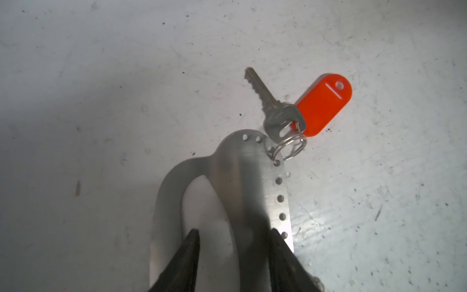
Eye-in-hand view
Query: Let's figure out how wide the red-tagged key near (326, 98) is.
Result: 0.9 in
